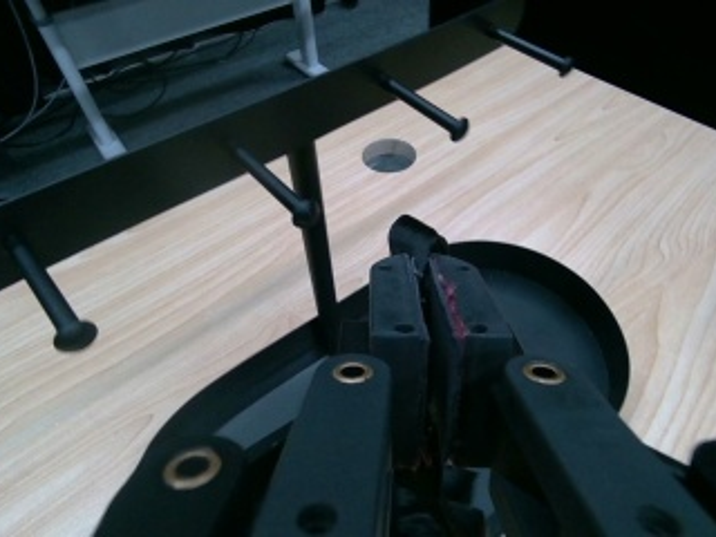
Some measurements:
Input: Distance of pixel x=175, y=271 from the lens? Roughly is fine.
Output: Maybe 15 in.
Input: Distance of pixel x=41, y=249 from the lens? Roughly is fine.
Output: Maybe 5 in.
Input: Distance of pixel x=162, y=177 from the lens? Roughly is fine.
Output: Maybe 6 in.
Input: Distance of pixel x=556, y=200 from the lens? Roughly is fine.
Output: Maybe 16 in.
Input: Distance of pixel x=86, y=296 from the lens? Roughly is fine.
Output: Maybe 14 in.
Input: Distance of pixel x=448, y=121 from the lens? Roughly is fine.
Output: Maybe 7 in.
